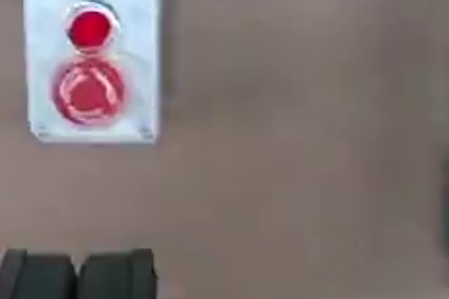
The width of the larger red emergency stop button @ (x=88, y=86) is 0.038 metres.
